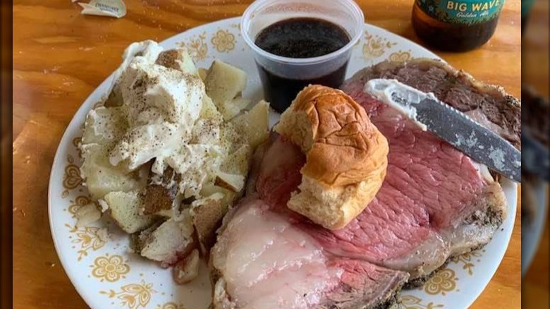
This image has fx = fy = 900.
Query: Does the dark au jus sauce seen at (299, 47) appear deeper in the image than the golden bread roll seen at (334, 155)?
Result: yep
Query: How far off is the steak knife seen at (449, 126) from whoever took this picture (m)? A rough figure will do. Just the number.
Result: 0.50
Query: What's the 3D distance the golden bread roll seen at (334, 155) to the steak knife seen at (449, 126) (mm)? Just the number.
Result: 77
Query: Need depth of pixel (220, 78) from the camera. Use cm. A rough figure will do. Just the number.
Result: 55
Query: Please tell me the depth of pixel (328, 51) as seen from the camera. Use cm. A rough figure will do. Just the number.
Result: 55
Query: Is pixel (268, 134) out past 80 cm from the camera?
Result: nope
